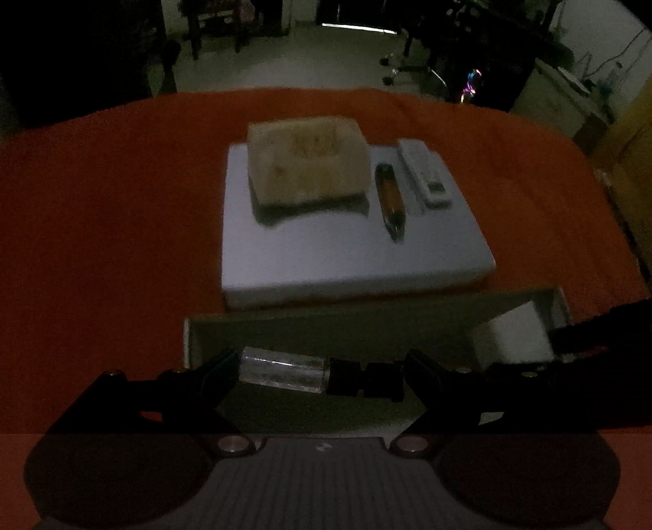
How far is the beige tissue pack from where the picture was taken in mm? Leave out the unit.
342

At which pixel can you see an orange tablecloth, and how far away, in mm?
(102, 204), 399 mm

